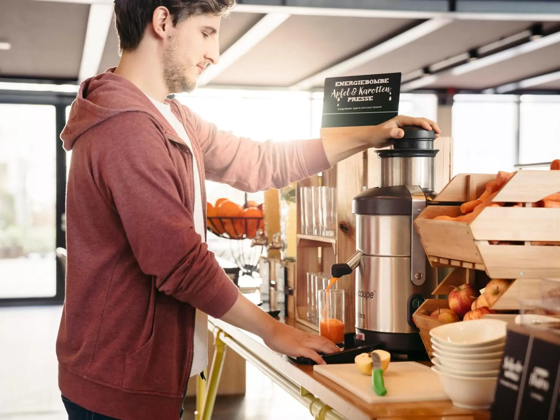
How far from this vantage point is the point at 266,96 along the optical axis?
883 cm

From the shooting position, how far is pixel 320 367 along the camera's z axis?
1.44 metres

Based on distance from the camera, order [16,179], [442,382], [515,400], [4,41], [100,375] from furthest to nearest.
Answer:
[16,179], [4,41], [100,375], [442,382], [515,400]

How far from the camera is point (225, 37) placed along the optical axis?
624 cm

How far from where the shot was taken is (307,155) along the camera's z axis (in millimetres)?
1954

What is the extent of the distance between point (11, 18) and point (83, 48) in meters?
1.07

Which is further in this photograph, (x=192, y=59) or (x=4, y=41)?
(x=4, y=41)

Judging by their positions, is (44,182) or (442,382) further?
(44,182)

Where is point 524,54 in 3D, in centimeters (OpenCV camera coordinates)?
(265, -168, 704)

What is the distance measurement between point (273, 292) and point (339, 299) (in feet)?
2.72

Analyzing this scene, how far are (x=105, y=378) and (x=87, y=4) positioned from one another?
441 cm

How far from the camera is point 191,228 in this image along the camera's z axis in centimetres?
130

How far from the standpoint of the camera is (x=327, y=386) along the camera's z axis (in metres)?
1.31

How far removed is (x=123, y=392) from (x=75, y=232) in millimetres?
357

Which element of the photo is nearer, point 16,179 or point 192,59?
point 192,59

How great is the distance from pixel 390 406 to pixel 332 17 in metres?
4.95

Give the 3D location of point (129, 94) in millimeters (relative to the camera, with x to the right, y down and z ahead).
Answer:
(-324, -249, 1386)

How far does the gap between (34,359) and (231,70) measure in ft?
13.3

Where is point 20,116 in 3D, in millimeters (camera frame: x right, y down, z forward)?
(-3341, -1199, 8269)

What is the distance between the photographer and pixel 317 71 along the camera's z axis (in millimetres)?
7862

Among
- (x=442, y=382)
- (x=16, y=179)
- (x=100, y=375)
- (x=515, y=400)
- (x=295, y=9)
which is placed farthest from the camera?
(x=16, y=179)

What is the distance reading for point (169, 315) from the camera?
141 cm

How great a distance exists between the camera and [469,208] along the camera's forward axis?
57.4 inches
